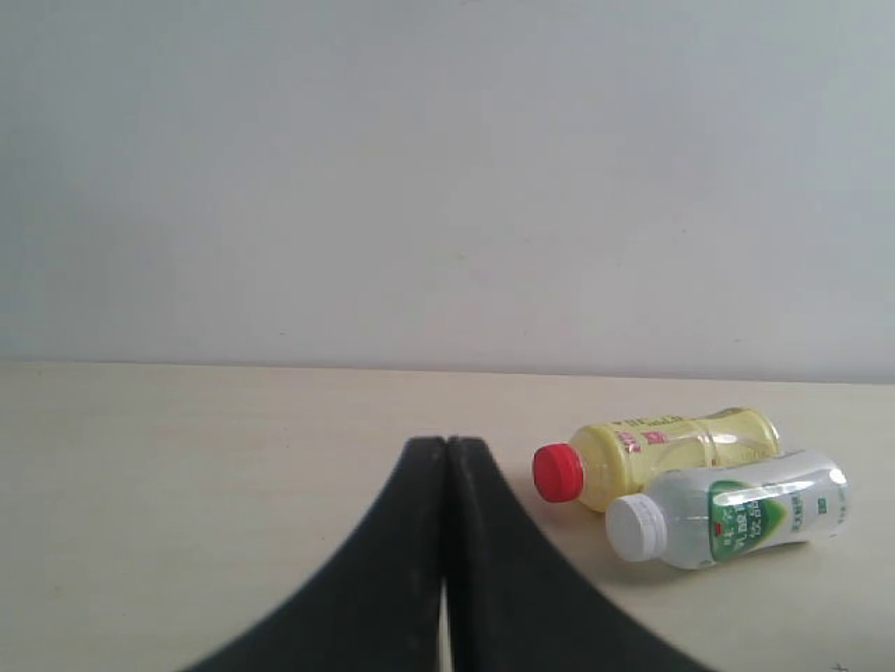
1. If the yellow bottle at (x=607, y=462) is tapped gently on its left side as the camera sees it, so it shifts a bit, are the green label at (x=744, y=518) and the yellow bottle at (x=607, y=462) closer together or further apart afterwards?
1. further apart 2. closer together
2. closer together
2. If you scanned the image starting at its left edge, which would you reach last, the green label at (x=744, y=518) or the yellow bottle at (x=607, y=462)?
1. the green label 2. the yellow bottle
1. the green label
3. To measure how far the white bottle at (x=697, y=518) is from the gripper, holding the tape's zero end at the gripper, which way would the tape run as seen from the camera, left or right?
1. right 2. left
1. right
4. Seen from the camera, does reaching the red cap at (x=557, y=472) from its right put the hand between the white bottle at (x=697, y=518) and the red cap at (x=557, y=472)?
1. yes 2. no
1. yes
